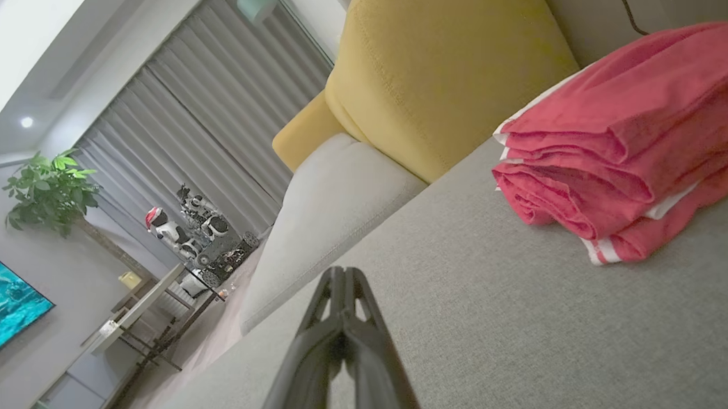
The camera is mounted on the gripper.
> The spot at pixel (x=129, y=226) or the spot at pixel (x=707, y=277), which one's closer?
spot at pixel (x=707, y=277)
> As seen in the photo, which lies farther from the camera: the spot at pixel (x=585, y=160) or the spot at pixel (x=274, y=193)?
spot at pixel (x=274, y=193)
> Taking the spot at pixel (x=38, y=1) as the closer one, how much farther is the spot at pixel (x=140, y=186)? (in metres) Number only.
1.40
> For the log: distance between the spot at pixel (x=38, y=1) and the spot at pixel (x=585, y=160)? (in metres) Number only.
3.44
> How far apart are the spot at pixel (x=129, y=226) and the spot at pixel (x=691, y=355) in real space, point to point? (in metres) Number only.
4.60
> At what distance from the camera does the spot at pixel (x=691, y=355) appear? (in metres) Number only.
0.16
